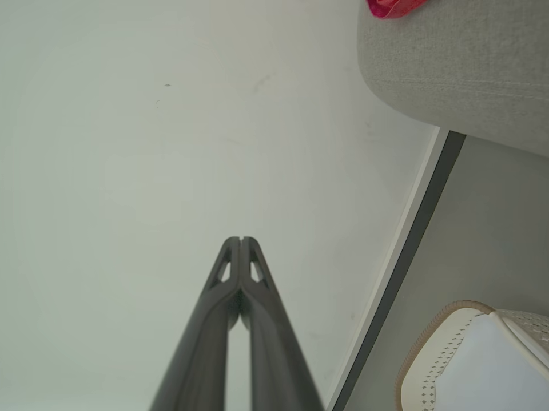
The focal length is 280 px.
(1) What is the distance between the camera and point x=310, y=103?
(A) 53.2 cm
(B) 85.2 cm
Solution: A
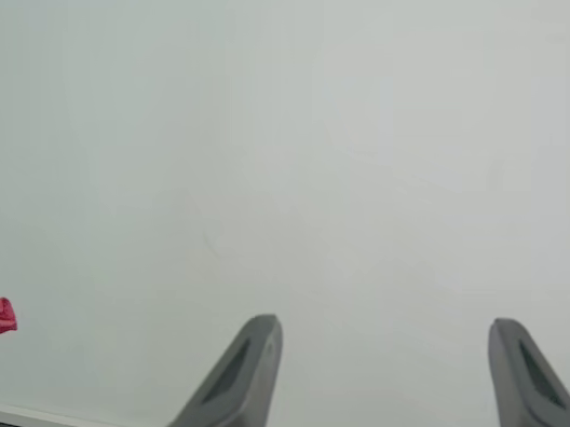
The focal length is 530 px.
(2) What is the distance between the camera and point x=112, y=404?
(A) 254.7 cm
(B) 140.8 cm
(C) 460.6 cm
(D) 77.9 cm
Solution: D
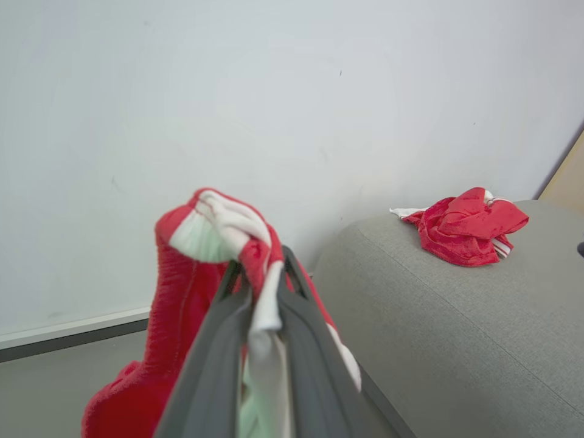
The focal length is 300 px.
(3) What is the distance between the camera and point x=450, y=415?
(A) 91.6 cm
(B) 179.9 cm
(C) 23.8 cm
(D) 46.7 cm
Solution: D
